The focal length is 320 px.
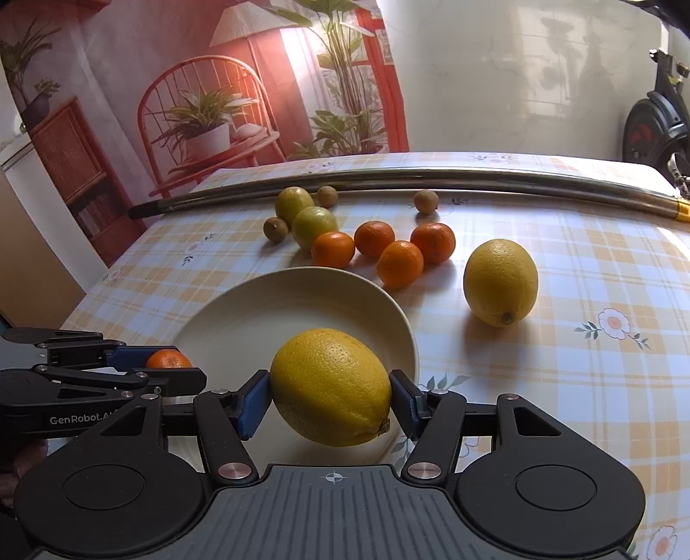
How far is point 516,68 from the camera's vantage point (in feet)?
2.856

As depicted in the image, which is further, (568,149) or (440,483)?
(568,149)

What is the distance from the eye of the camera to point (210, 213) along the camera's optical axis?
484 millimetres

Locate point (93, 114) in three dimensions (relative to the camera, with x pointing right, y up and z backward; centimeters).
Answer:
(-70.4, 56.2, -63.9)

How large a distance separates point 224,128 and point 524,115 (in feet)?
3.880

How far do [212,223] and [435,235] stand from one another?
336 mm

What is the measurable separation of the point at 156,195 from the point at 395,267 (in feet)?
3.099

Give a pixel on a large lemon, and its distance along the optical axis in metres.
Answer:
[330, 387], 0.115 metres

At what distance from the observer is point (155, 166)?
840 millimetres

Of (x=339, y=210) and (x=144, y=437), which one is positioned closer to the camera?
(x=144, y=437)

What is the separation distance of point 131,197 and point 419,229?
3.171ft

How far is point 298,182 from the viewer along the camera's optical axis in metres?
0.418

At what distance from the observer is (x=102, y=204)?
81.4 cm

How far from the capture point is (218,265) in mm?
363

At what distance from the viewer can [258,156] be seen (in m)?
0.956

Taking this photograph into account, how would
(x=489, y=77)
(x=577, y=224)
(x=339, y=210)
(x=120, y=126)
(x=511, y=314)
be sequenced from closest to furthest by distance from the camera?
(x=511, y=314) < (x=577, y=224) < (x=339, y=210) < (x=120, y=126) < (x=489, y=77)

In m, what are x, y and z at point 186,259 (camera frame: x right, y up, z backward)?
(-0.192, 0.059, -0.399)

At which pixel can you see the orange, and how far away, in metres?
[168, 359], 0.200 metres

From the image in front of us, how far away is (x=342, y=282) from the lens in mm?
249
